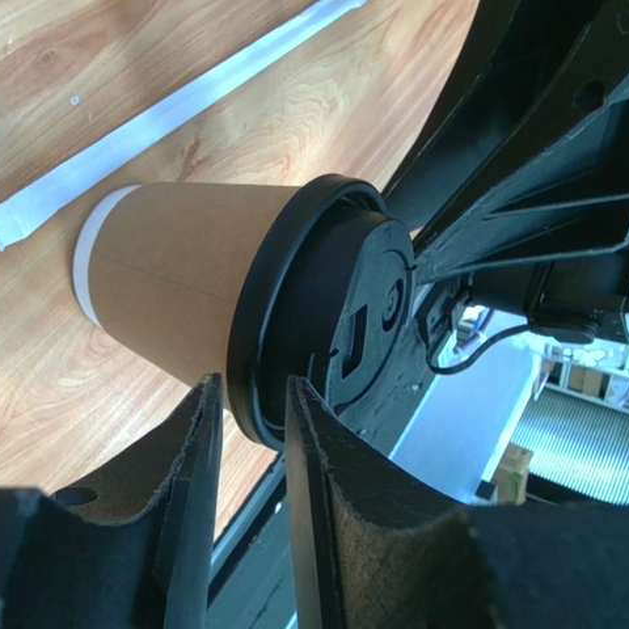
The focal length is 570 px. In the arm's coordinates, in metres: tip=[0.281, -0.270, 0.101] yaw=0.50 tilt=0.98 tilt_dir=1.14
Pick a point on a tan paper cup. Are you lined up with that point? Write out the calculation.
Tan paper cup: at (173, 235)
Where the gripper would land if it went straight down: (236, 382)
Offset right in the picture: about 0.017 m (measured in the arm's xy plane; from this camera angle, the point appears left of the landing spot)
Offset up in the picture: about 0.031 m
Picture right, in the arm's axes = (cos(yaw), sin(yaw)) = (cos(0.50), sin(0.50)) = (0.878, 0.479)
Picture up, in the arm's axes = (-sin(yaw), cos(yaw)) = (-0.479, 0.878)
Move = offset right * picture right + offset up * picture up = 0.017 * (0.878, 0.479) + 0.031 * (-0.479, 0.878) = (0.000, 0.035) m
New position = tip + move = (0.281, -0.270) + (0.000, 0.035) = (0.281, -0.235) m
Distance to move = sqrt(0.000^2 + 0.035^2) = 0.035 m
Lined up (within 0.02 m)? 0.035 >= 0.02, so no
